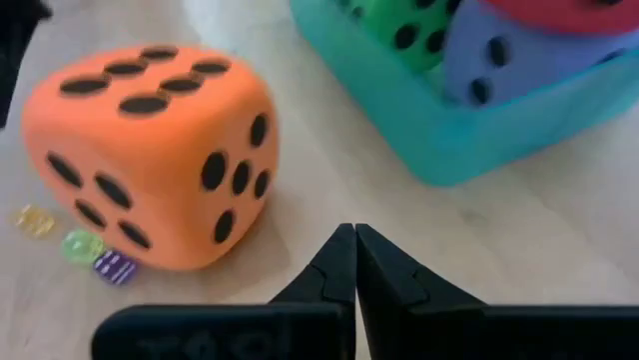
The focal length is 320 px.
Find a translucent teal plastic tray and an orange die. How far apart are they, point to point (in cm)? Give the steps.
Translucent teal plastic tray: at (451, 140), depth ≈ 15.6 cm
Orange die: at (150, 121), depth ≈ 11.0 cm
Gap across the image ≈ 12.2 cm
Depth gap = 15.6 − 11.0 = 4.6 cm
Total distance = √(gap across the image² + depth gap²) = √(12.2² + 4.6²) = 13.0 cm
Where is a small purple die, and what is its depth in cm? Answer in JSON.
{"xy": [114, 265], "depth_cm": 17.0}
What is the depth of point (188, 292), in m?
0.163
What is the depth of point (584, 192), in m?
0.183
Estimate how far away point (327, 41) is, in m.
0.250
